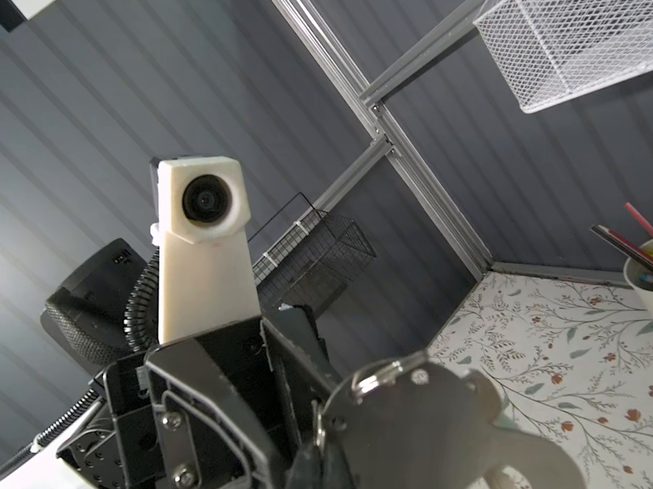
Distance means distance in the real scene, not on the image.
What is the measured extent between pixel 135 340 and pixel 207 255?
7.7 cm

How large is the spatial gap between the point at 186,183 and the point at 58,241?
0.638m

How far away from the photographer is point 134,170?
679 mm

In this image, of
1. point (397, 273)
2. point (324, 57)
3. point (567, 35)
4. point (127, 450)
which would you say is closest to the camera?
point (127, 450)

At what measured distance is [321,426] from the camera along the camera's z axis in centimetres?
9.9

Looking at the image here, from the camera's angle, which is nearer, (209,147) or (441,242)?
(209,147)

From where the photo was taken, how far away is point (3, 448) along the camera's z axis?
62.2 centimetres

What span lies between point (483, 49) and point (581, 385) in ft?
1.537

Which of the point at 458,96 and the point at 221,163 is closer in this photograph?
the point at 221,163

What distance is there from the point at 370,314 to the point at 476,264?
0.950ft

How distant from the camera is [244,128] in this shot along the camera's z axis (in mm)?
737

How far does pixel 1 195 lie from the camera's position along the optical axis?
24.35 inches

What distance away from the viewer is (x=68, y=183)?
64.7cm

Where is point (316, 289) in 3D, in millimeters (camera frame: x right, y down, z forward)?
(-18, 76, 648)

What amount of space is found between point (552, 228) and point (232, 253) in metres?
0.679

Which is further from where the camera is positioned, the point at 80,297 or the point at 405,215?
the point at 405,215

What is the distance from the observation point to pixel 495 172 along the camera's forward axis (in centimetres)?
69.2

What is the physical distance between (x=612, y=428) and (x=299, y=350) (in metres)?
0.506

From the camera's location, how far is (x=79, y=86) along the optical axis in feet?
2.136

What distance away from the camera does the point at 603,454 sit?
437mm

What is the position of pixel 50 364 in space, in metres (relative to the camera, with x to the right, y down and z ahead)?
(-0.487, 0.200, 0.641)

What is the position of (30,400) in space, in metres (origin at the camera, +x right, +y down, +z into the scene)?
(-0.517, 0.256, 0.633)

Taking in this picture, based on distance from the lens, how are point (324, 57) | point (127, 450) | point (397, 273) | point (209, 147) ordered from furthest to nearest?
point (397, 273) > point (324, 57) > point (209, 147) > point (127, 450)
